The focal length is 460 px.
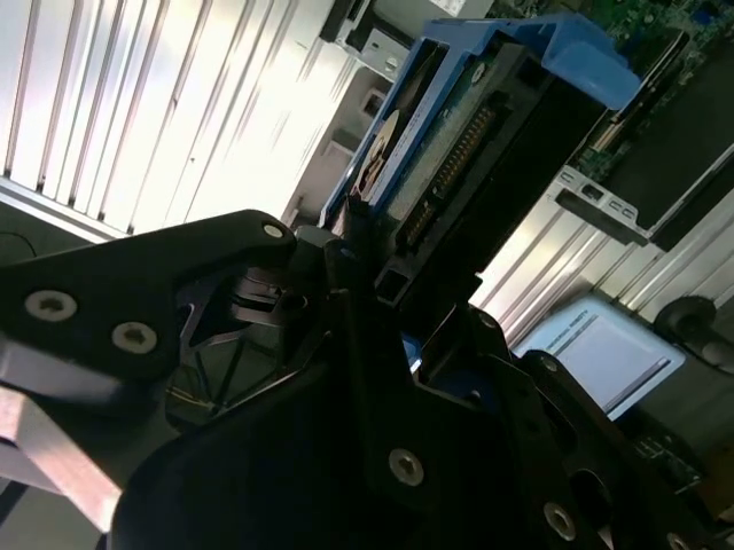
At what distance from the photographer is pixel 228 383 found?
1.678m

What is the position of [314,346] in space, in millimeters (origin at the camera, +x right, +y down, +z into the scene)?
(-11, 16, 98)

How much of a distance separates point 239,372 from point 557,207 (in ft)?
4.650

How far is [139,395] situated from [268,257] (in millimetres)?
46

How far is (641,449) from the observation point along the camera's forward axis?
73.96 inches

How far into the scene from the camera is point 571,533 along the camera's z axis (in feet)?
0.221

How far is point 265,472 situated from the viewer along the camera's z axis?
0.203 feet

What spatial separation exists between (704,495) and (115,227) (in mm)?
2511

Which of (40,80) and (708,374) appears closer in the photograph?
(40,80)

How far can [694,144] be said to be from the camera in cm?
41.8

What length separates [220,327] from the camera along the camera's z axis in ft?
0.339

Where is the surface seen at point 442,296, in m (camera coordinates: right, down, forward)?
(0.021, 0.006, 0.125)

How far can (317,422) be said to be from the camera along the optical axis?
7.3 centimetres

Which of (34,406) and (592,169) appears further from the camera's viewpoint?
(592,169)

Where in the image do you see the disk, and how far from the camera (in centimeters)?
(459,149), 11.4 centimeters

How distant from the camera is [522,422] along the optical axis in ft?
0.279

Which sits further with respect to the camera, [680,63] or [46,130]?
[46,130]

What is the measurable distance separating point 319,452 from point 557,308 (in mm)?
625
